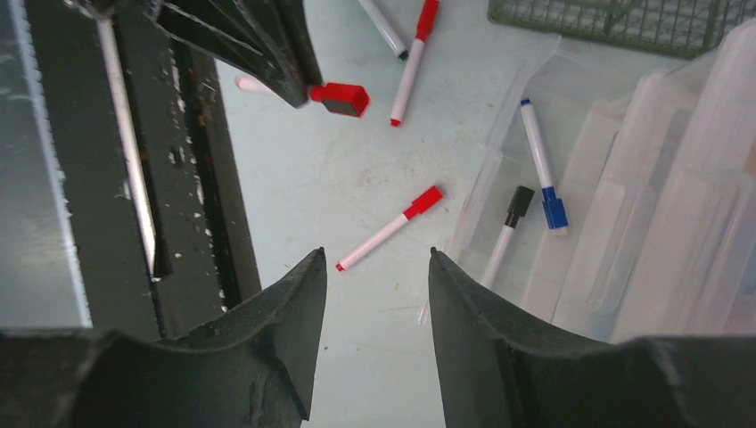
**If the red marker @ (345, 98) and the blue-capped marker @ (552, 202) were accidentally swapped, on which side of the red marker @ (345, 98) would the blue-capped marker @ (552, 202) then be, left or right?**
left

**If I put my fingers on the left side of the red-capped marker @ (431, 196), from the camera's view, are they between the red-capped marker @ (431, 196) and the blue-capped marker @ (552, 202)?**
no

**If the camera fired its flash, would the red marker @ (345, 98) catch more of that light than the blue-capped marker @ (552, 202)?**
yes

